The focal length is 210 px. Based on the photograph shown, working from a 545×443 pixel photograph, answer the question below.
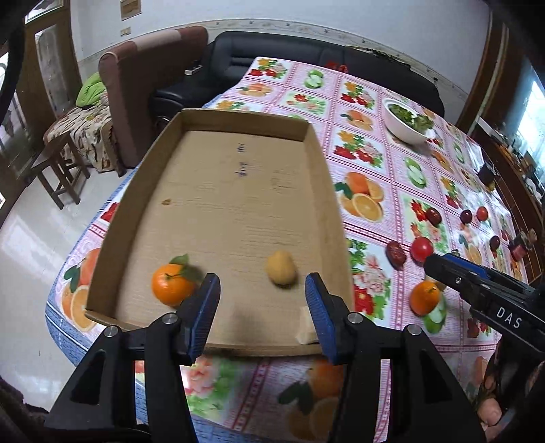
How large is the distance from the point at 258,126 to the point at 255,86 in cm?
22.9

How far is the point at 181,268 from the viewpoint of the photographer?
5.77 inches

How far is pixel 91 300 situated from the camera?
11.8 cm

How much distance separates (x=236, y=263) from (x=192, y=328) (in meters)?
0.114

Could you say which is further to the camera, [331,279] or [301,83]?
[301,83]

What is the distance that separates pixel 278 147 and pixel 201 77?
1337 millimetres

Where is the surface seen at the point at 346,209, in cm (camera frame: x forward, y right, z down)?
(24.4, 10.4, -1.8)

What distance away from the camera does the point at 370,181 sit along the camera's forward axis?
0.922 feet

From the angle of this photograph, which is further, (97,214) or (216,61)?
(216,61)

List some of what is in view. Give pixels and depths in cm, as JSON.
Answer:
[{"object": "leafy mandarin", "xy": [172, 284], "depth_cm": 13.9}, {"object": "small tan fruit", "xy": [280, 268], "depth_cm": 16.5}, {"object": "cardboard tray", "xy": [317, 164], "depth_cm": 25.3}]

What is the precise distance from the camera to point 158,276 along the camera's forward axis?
0.141 metres

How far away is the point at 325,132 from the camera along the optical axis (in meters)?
0.342

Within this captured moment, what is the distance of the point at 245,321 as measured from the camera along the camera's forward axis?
0.158 meters

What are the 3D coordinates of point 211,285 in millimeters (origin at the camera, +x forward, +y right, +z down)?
(103, -26, 32)

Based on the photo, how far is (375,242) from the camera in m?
0.219

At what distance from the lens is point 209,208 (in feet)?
0.714

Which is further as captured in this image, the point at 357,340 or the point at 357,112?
the point at 357,112

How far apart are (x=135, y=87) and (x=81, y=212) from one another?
94.2 cm
